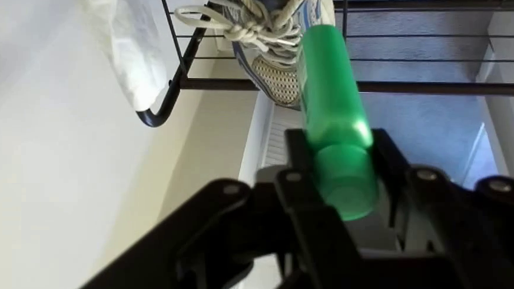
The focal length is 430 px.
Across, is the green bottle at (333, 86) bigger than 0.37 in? yes
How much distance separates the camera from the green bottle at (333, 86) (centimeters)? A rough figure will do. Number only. 17
